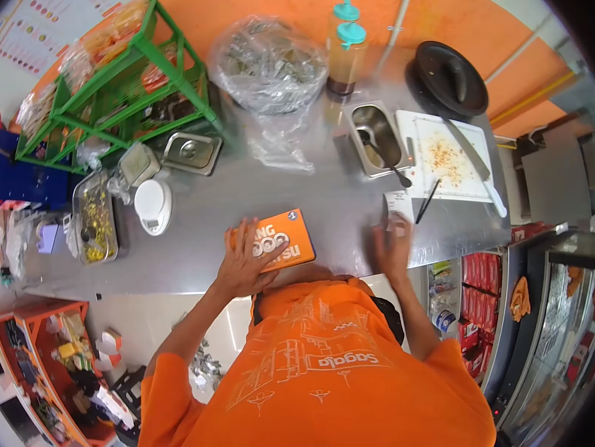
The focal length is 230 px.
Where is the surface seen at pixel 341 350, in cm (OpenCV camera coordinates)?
(5.9, 16.2, 26.1)

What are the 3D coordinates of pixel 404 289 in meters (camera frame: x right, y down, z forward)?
(0.230, 0.137, 0.439)

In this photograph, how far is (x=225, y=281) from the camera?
451mm

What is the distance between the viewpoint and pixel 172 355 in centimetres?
29.0

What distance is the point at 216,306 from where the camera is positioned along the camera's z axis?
42.6cm

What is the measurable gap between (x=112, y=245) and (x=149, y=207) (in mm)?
200

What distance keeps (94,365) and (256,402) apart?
2.449 m

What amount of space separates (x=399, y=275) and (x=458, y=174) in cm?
36.2

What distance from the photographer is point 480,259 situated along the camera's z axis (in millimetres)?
747

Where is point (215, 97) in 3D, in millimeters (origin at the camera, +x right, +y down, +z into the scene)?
(-247, -395, 605)

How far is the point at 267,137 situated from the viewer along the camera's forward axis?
1.649 feet

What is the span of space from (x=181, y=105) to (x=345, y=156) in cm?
49.1

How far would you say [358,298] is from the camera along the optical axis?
16.13 inches

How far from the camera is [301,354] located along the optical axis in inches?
9.84

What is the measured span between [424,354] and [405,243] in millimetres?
250

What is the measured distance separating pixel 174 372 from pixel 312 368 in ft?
0.732

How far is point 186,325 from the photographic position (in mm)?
383

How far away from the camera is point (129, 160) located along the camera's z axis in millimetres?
507
